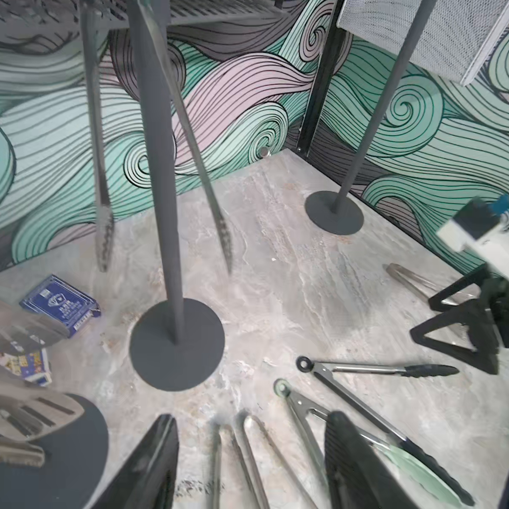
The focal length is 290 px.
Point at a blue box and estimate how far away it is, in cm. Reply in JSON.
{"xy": [56, 299], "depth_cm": 43.3}
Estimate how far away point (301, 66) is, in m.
0.679
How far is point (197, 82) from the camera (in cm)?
53.7
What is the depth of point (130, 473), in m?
0.068
